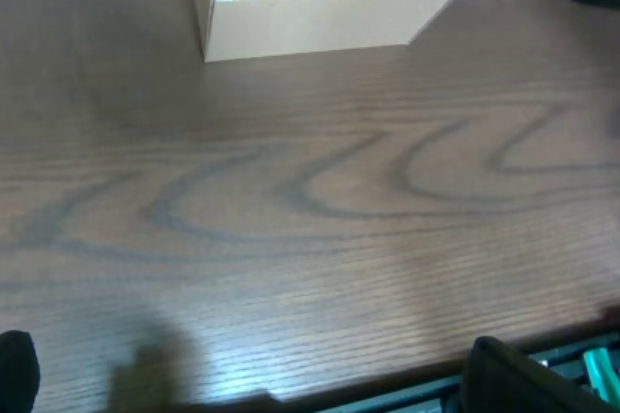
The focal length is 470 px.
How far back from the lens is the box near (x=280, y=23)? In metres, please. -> around 0.347m
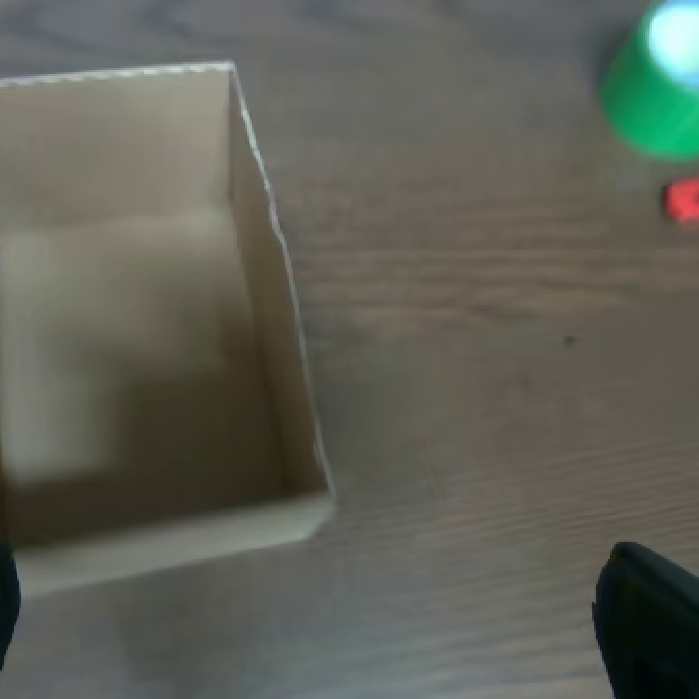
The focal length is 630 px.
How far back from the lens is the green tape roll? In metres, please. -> around 0.381m
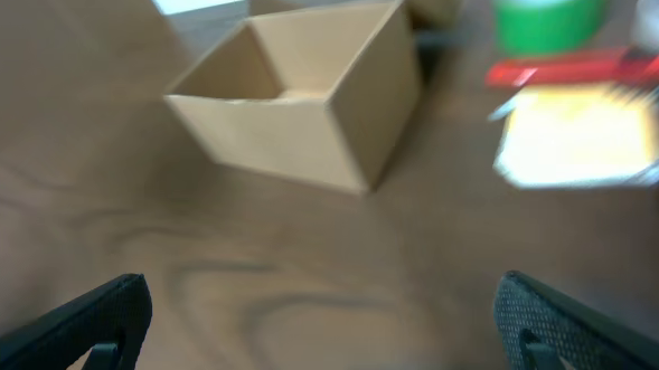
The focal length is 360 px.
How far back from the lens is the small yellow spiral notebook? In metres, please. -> around 0.238m
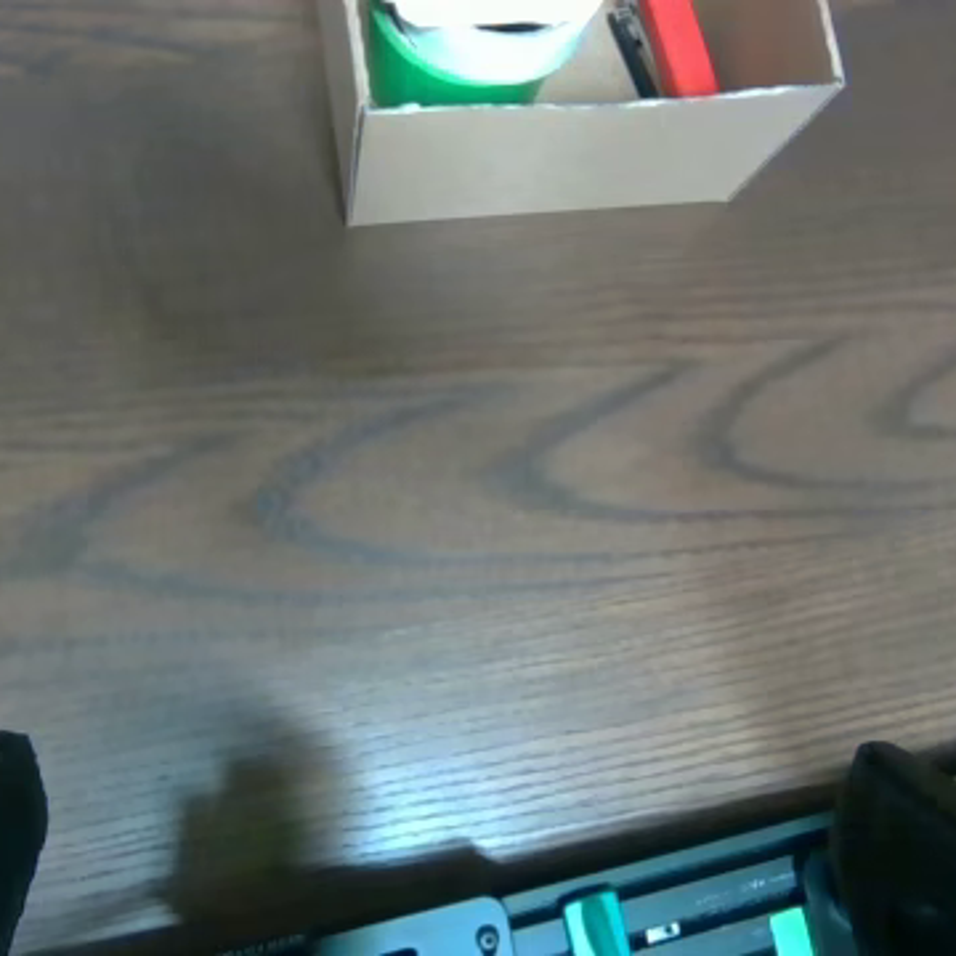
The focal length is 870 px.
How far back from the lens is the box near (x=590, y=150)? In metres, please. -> around 0.350m
